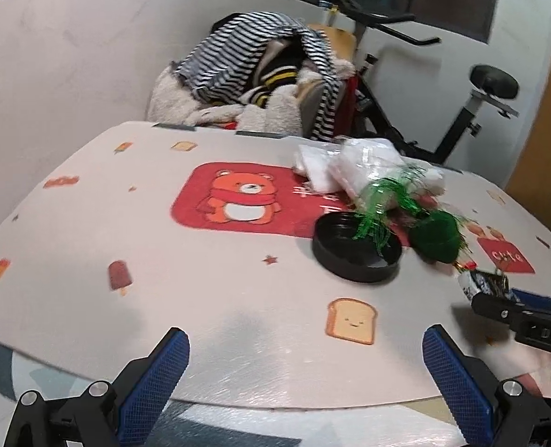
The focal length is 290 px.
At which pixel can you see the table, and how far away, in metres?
[118, 233], 0.270 metres

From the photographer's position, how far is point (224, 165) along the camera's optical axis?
428mm

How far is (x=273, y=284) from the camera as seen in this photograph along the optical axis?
0.240 m

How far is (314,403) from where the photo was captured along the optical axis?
0.155m

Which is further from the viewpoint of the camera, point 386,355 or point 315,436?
point 386,355

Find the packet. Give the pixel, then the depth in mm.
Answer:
[484,283], 201 mm

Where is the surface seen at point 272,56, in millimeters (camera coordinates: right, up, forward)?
(-21, 501, 764)

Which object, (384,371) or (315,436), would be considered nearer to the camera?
(315,436)

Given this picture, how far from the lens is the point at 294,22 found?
30.09 inches

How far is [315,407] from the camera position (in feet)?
0.502

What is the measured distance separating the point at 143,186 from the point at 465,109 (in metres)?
1.056

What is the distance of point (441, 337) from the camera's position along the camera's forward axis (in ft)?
0.293

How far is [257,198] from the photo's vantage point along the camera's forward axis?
1.163 ft

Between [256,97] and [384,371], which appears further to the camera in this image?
[256,97]

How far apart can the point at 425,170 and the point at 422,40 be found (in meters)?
1.109

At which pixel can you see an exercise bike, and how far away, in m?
(475,97), 0.794 m

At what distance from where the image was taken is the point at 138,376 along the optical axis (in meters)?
0.076

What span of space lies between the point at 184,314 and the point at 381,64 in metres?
1.486

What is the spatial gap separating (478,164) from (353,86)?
2.261ft

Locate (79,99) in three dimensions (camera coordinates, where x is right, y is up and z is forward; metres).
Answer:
(-0.674, 0.431, 0.749)
